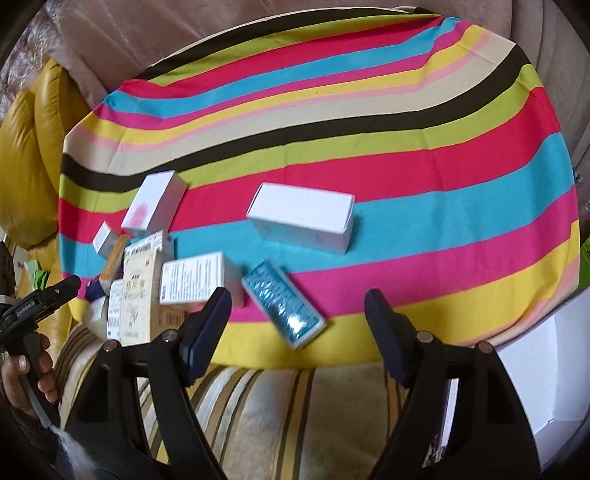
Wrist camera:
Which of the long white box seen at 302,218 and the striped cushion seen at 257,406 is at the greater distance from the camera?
The long white box
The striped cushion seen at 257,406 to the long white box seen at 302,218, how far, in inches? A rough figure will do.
6 in
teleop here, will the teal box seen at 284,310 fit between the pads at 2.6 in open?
Yes
